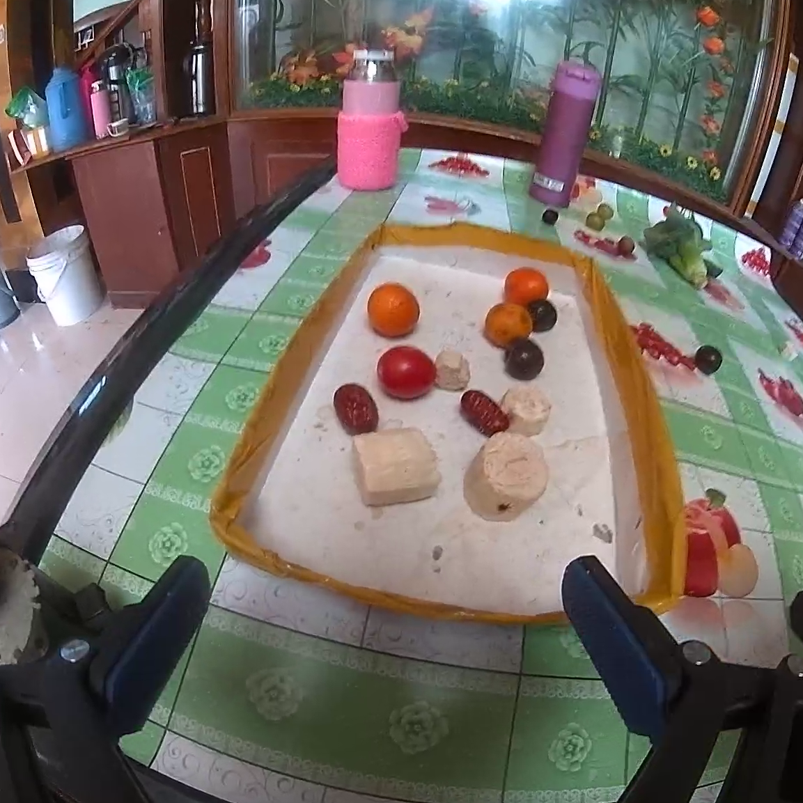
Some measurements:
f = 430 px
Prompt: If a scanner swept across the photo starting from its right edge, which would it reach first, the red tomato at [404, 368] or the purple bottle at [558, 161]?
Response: the purple bottle

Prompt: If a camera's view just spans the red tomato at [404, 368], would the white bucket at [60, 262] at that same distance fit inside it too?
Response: no

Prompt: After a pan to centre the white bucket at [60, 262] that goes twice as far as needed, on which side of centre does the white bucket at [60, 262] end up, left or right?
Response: right

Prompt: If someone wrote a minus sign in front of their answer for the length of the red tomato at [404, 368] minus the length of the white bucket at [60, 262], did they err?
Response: no

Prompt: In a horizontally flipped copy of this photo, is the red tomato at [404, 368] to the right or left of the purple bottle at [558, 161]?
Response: right

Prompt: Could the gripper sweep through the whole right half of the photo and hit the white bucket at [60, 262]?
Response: no

